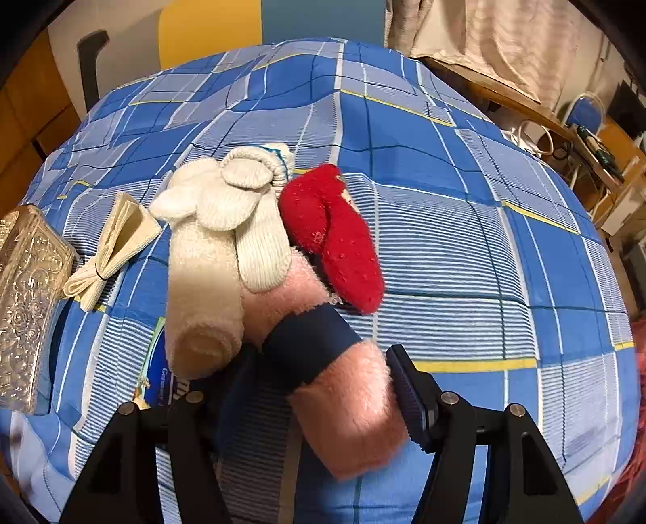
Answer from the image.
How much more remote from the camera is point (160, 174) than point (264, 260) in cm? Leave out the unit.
10.8

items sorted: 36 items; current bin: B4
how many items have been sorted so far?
36 items have been sorted so far.

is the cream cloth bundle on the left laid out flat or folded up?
it's folded up and held together with a thin dark band.

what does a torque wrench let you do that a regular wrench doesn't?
it lets you tighten a bolt to a specific torque.

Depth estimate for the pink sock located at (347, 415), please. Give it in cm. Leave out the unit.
9.0

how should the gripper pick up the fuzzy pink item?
pinch it gently around the middle

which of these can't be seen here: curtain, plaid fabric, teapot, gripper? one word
teapot

